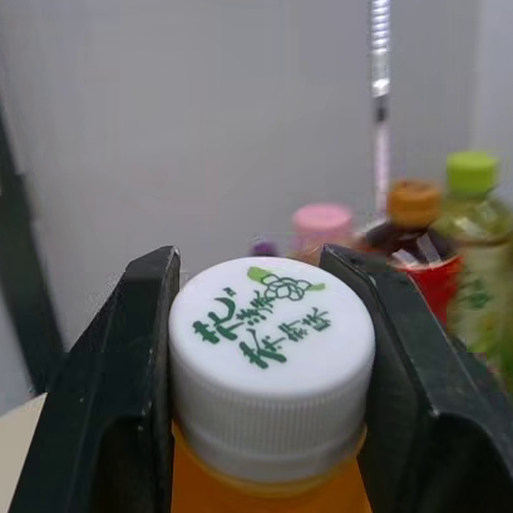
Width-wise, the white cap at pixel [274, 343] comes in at 1.1 in.
